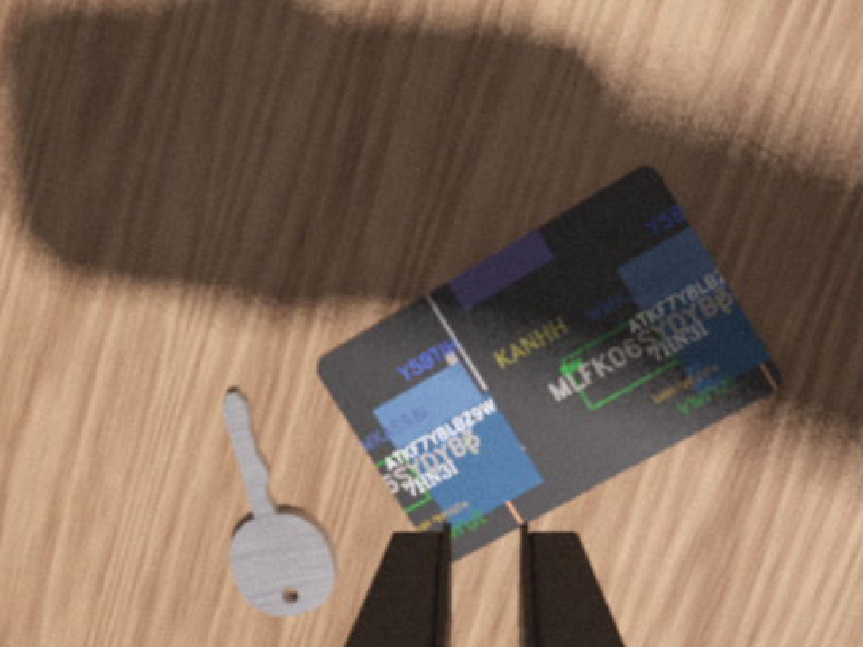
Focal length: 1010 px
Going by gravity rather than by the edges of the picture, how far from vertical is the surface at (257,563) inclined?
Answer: about 90 deg
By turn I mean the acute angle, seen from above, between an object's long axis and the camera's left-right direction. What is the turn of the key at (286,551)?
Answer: about 74 deg
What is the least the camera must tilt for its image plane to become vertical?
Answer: about 71 deg
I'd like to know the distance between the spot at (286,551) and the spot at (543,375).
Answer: about 0.07 meters
